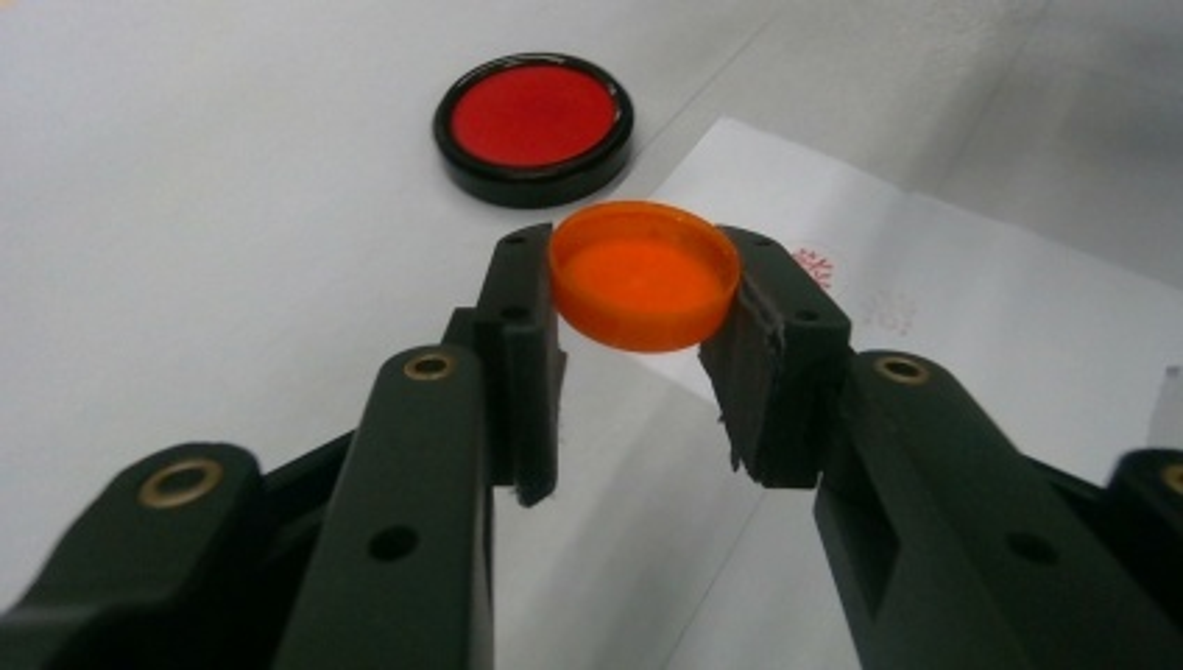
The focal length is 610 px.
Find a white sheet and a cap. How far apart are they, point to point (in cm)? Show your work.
White sheet: at (961, 322), depth ~ 17.1 cm
Cap: at (645, 274), depth ~ 7.5 cm
Difference across the image ~ 9.8 cm
Depth difference = 17.1 - 7.5 = 9.6 cm
Straight-line distance = sqrt(difference across the image**2 + depth difference**2) = sqrt(9.8**2 + 9.6**2) = 13.7 cm
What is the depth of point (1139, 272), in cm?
17.9
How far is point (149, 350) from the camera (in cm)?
17.2
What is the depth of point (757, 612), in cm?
13.1
